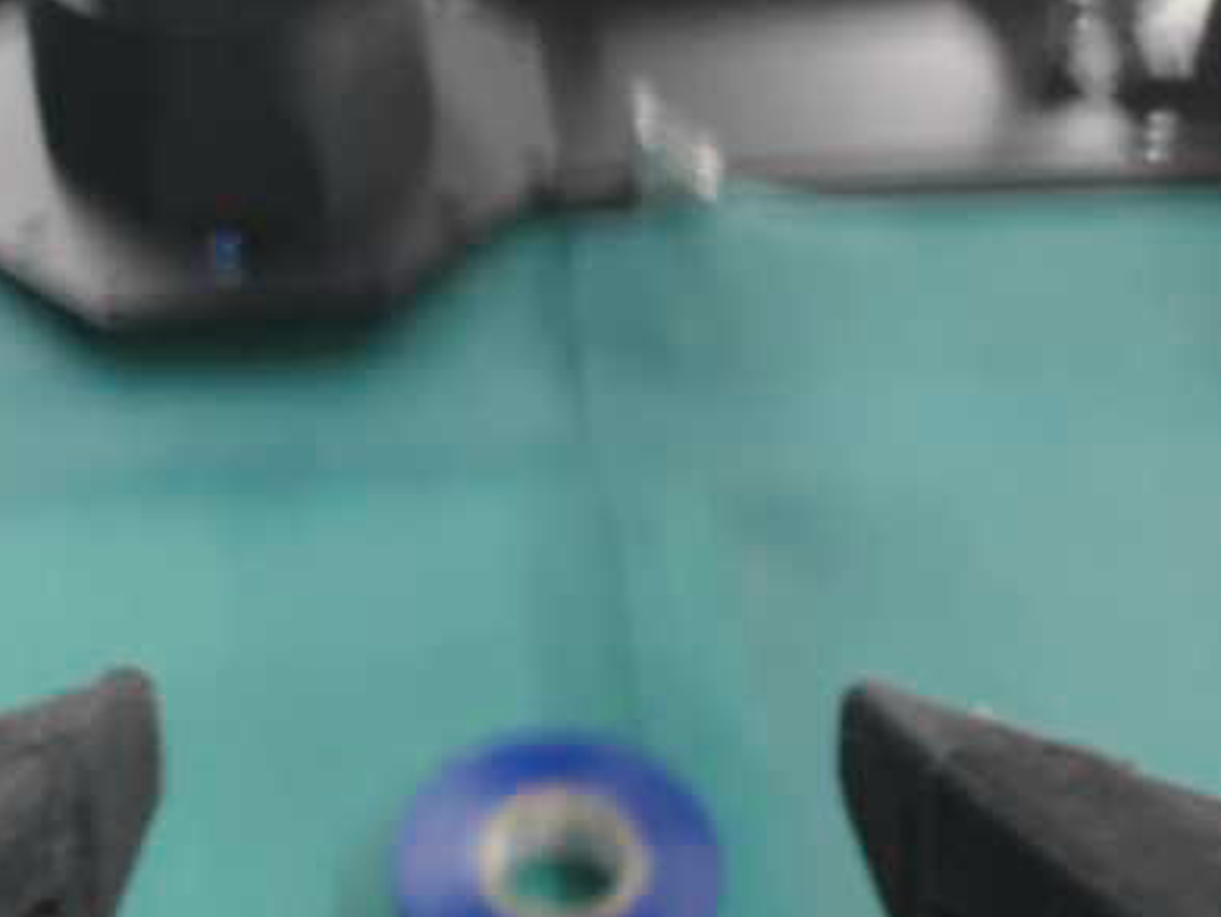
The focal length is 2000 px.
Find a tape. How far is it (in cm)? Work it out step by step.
Position in the image: (568, 802)
Edges: (396, 885), (718, 885)
Span in pixels = 718 − 396 = 322 px
Real span ≈ 7.2 cm
Distance = focal length × real span / span in pixels = 2000 × 7.2 / 322 = 44.7 cm
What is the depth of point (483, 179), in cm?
64.1
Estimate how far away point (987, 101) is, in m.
0.706
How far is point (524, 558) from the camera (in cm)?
54.8
